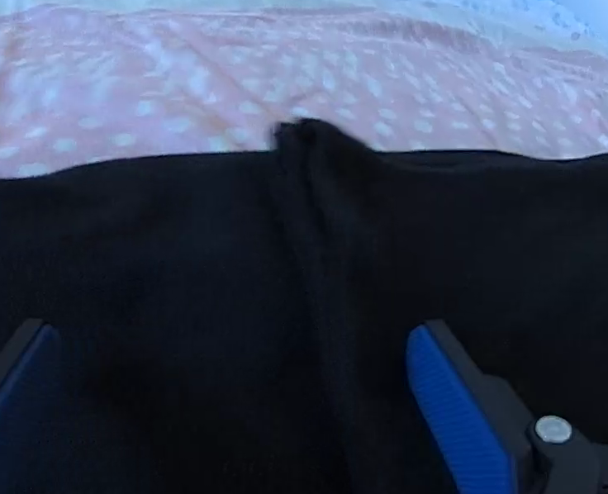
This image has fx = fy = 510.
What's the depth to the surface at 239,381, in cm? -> 12.7 cm
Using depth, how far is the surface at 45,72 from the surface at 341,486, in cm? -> 23.5 cm
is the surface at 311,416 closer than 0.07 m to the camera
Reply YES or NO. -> NO
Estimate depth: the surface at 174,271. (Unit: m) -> 0.145 m
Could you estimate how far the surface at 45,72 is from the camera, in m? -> 0.227 m
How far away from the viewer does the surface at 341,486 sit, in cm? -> 11.6 cm
